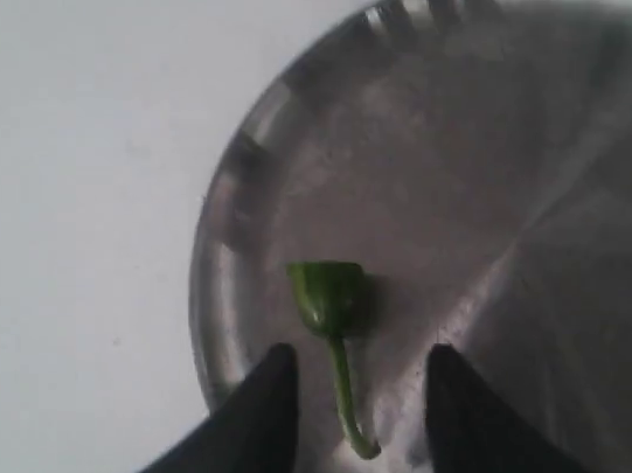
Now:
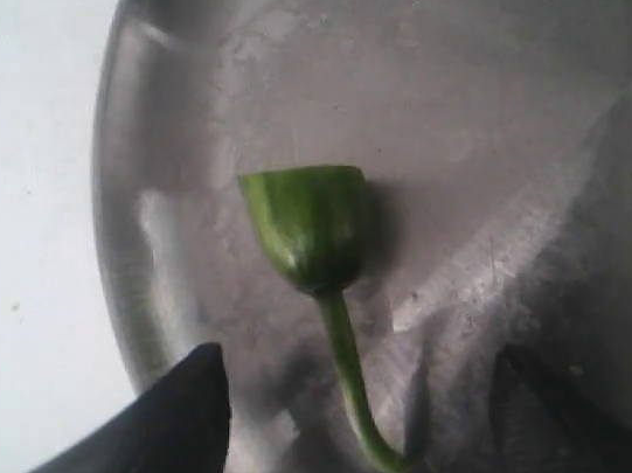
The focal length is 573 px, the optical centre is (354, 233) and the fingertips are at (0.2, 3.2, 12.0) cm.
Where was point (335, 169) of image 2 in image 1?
[345, 264]
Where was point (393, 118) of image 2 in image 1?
[383, 238]
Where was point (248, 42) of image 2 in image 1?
[297, 185]
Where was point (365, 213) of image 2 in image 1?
[361, 292]
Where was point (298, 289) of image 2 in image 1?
[316, 334]
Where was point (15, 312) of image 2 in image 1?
[117, 344]
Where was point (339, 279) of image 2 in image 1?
[343, 329]
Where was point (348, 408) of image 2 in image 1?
[340, 411]
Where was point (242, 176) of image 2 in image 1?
[289, 264]
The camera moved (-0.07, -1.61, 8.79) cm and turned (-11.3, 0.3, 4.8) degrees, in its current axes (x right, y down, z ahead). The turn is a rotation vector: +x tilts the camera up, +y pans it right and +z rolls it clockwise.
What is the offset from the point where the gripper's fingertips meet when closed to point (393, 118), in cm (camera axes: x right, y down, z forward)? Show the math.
Same point in image 1: (383, 238)
Lens distortion: small
With the camera's turn undone = (383, 238) rotated by (11.3, -0.3, -4.8) degrees = (376, 121)
Disparity in x = 376 - 393 = -17 px
Pixels from centre = 376 - 354 = 22 px
Depth = (focal length × move right - pixels from centre × move ahead) / disparity = (573 × (-0.07) - 22 × 8.79) / (-17) = (-40.11 - 193.38) / (-17) = -233.49 / (-17) = 13.7 cm
Right of the camera = (x - centre x) × depth / focal length = (393 - 354) × 13.7 / 573 = 0.9 cm
Down from the camera = (y - centre y) × depth / focal length = (118 - 233) × 13.7 / 573 = -2.7 cm
From the fingertips = (right, down, depth) - fingertips = (0.9, -2.7, 13.7) - (0.2, 3.2, 12.0) = (0.7, -5.9, 1.7) cm
Between the fingers? no
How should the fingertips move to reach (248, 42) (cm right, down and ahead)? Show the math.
Same point in image 1: (297, 185)
Lens distortion: small
With the camera's turn undone = (297, 185) rotated by (11.3, -0.3, -4.8) degrees = (283, 73)
Disparity in x = 283 - 248 = 35 px
Pixels from centre = 283 - 354 = -71 px
Depth = (focal length × move right - pixels from centre × move ahead) / disparity = (573 × (-0.07) - (-71) × 8.79) / 35 = (-40.11 - (-624.09)) / 35 = 583.98 / 35 = 16.7 cm
Right of the camera = (x - centre x) × depth / focal length = (248 - 354) × 16.7 / 573 = -3.1 cm
Down from the camera = (y - centre y) × depth / focal length = (42 - 233) × 16.7 / 573 = -5.6 cm
From the fingertips = (right, down, depth) - fingertips = (-3.1, -5.6, 16.7) - (0.2, 3.2, 12.0) = (-3.3, -8.8, 4.7) cm
Between the fingers? no
